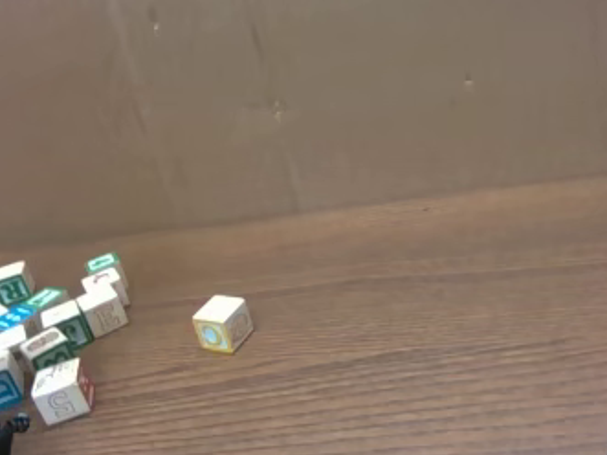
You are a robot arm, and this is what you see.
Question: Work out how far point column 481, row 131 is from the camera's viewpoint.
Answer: 58.1 cm

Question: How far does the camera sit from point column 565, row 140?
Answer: 56.9 cm

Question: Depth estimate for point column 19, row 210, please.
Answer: 74.1 cm

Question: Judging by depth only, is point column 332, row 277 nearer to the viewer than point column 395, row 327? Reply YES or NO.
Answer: NO

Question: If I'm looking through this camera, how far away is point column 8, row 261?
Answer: 72.8 cm

